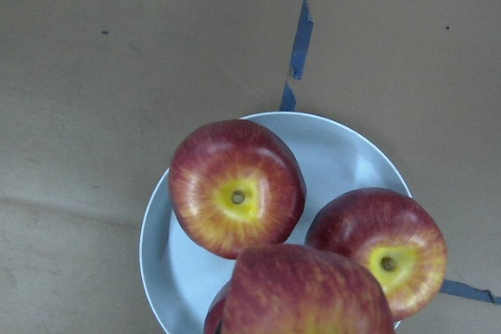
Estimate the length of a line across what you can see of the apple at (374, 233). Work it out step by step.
Real size ~ 7.4 cm
Edges: (334, 199), (438, 289)
Apparent size = sqrt((438 - 334)**2 + (289 - 199)**2) = 138 px
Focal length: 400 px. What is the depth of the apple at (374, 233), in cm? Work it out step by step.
Distance from the camera = focal length * real size / apparent size = 400 * 7.4 / 138 = 21.4 cm
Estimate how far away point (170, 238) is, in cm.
27.0
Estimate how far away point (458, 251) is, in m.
0.28
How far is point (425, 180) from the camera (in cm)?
27.5
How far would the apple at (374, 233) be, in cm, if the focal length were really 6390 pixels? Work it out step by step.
Distance from the camera = focal length * real size / apparent size = 6390 * 7.4 / 138 = 342.7 cm
